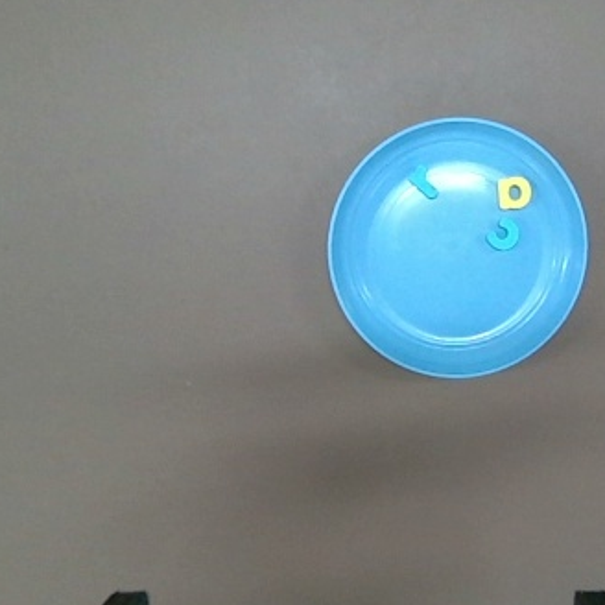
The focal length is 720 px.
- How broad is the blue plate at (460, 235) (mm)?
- about 197 millimetres
